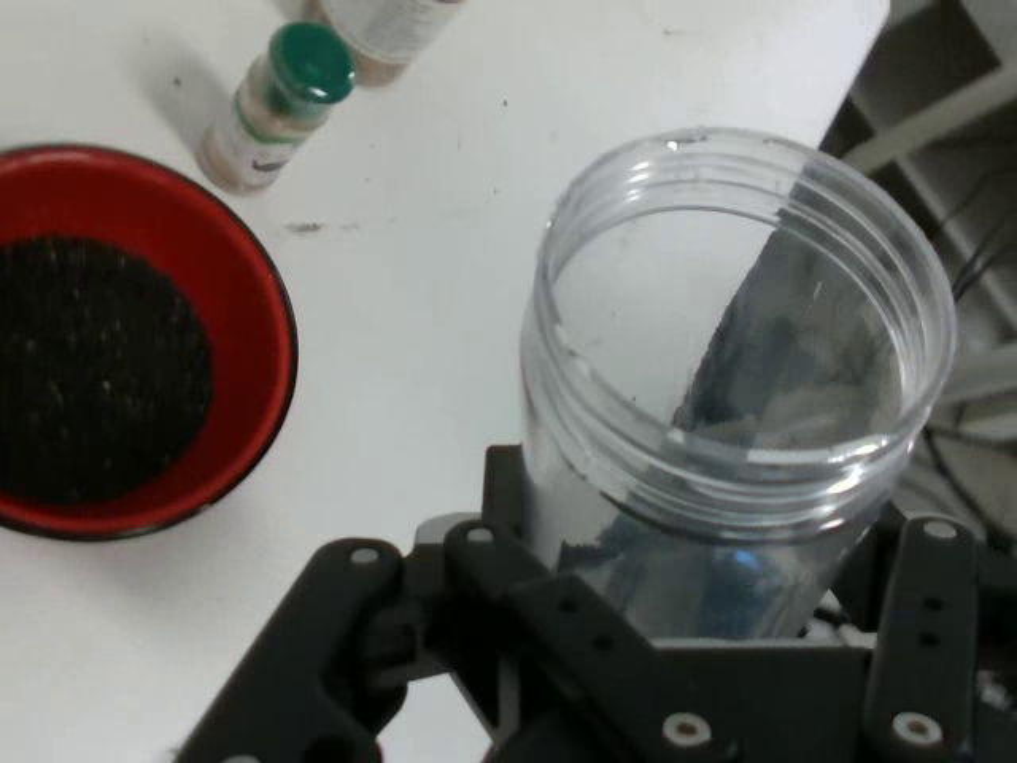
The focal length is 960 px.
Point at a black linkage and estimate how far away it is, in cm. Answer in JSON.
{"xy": [526, 638], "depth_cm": 11.3}
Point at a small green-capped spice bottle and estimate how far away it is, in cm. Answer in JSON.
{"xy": [278, 99], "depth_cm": 40.0}
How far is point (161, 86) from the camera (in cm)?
46.7
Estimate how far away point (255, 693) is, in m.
0.11
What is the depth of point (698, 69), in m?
0.68
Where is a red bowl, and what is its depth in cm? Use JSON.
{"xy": [239, 301], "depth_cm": 42.0}
